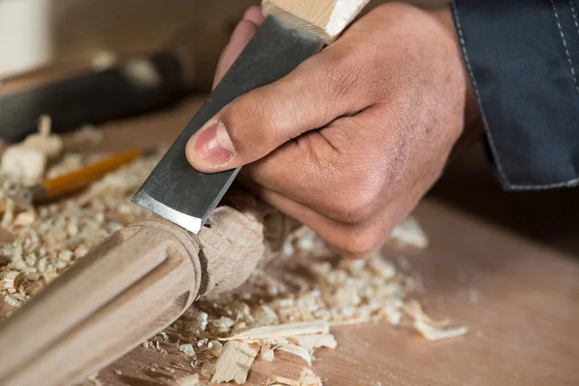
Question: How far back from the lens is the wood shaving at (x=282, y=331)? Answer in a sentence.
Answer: The wood shaving at (x=282, y=331) appears at a camera distance of 14.2 inches.

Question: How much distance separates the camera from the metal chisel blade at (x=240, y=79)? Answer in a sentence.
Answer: Seen from the camera, the metal chisel blade at (x=240, y=79) lies at a depth of 13.6 inches.

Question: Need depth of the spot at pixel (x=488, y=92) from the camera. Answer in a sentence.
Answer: The spot at pixel (x=488, y=92) is at a depth of 15.4 inches.

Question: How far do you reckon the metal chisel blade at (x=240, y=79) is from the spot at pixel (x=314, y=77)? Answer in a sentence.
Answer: The direct distance between the metal chisel blade at (x=240, y=79) and the spot at pixel (x=314, y=77) works out to 1.1 inches.

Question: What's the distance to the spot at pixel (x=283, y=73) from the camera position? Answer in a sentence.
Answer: Along the camera's viewing axis, the spot at pixel (x=283, y=73) is 13.7 inches out.

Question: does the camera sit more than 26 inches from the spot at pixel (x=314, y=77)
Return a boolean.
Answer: False

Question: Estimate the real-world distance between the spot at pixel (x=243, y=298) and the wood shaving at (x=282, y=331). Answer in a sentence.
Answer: The distance separating the spot at pixel (x=243, y=298) and the wood shaving at (x=282, y=331) is roughly 1.1 inches.

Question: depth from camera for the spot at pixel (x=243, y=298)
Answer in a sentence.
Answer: The camera sees the spot at pixel (x=243, y=298) at a depth of 14.9 inches.

